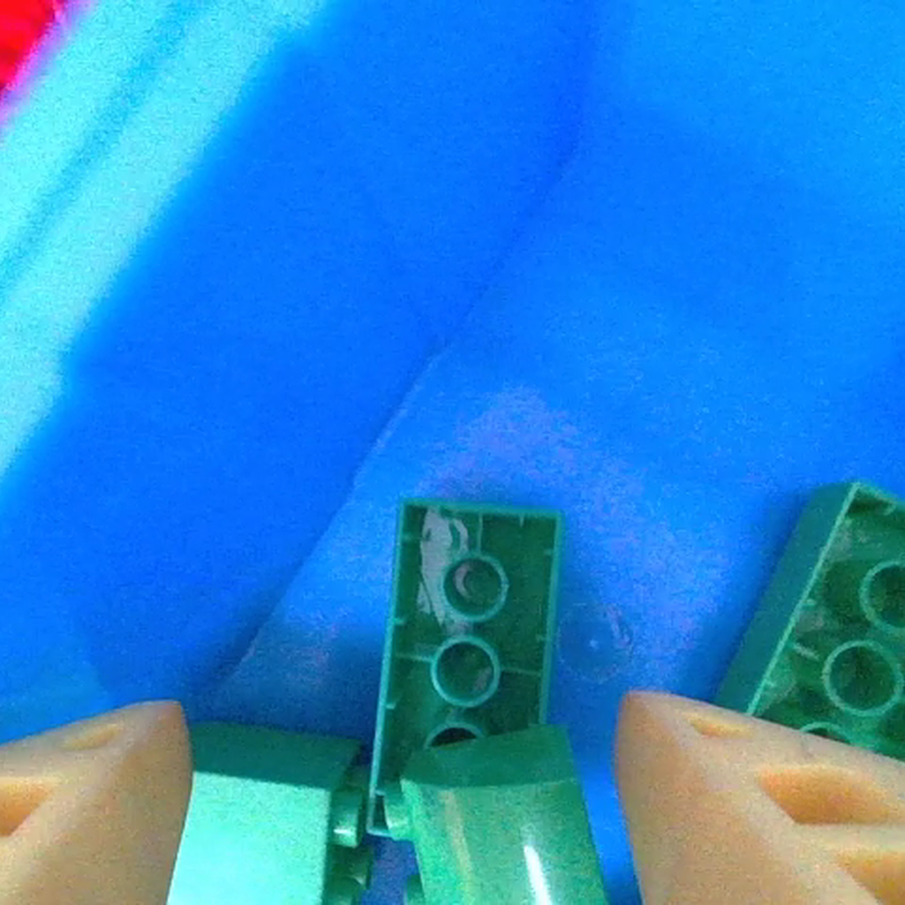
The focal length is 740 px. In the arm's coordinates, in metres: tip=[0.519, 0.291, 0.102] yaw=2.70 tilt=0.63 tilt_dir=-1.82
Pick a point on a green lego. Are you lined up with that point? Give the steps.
Green lego: at (470, 636)
Where the gripper would land if it went straight down: (435, 683)
Gap right in the picture ≈ 0.007 m
Gap up in the picture ≈ 0.009 m
Picture right, in the arm's axes = (cos(yaw), sin(yaw)) = (cos(2.70), sin(2.70)) = (-0.904, 0.427)
Picture up, in the arm's axes = (-sin(yaw), cos(yaw)) = (-0.427, -0.904)
Move = gap right × picture right + gap up × picture up = 0.007 × (-0.904, 0.427) + 0.009 × (-0.427, -0.904) = (-0.010, -0.005) m
New position = tip + move = (0.519, 0.291) + (-0.010, -0.005) = (0.509, 0.286) m
Length of the move = √((-0.010)² + (-0.005)²) = 0.011 m
Lined up (within 0.02 m)? 0.011 < 0.02, so yes
